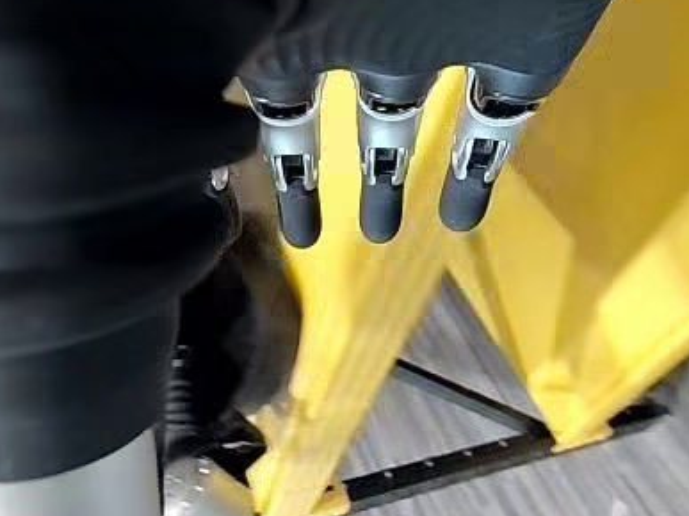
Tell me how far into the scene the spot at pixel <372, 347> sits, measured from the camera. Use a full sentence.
The depth of the spot at pixel <372, 347> is 34.8 cm.
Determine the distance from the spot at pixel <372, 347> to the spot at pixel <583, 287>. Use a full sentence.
The distance of the spot at pixel <372, 347> from the spot at pixel <583, 287> is about 37.9 cm.
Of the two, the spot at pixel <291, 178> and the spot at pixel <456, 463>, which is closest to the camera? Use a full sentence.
In the depth comparison of the spot at pixel <291, 178> and the spot at pixel <456, 463>, the closer one is the spot at pixel <291, 178>.
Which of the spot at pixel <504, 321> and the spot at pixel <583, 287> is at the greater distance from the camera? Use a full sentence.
Of the spot at pixel <504, 321> and the spot at pixel <583, 287>, the one sitting further away is the spot at pixel <504, 321>.
